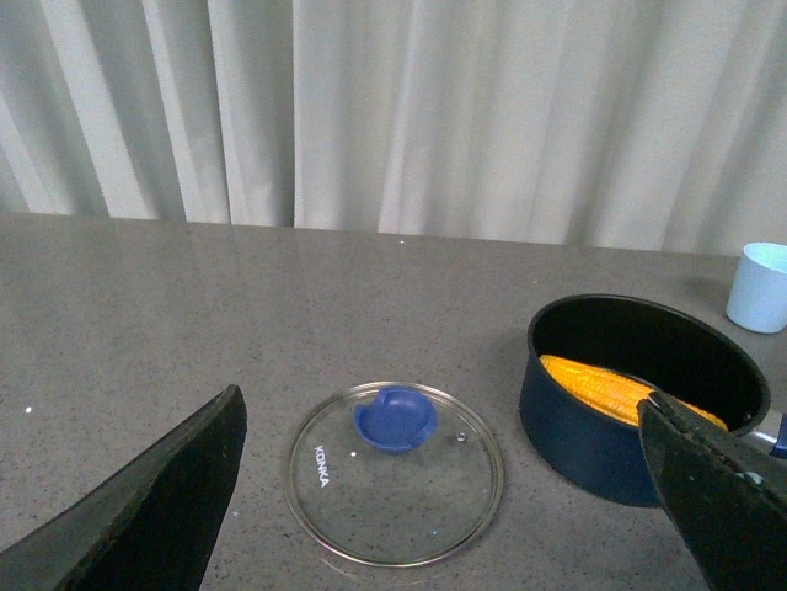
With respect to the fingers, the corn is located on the right.
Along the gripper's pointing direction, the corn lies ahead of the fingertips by 22.0 cm.
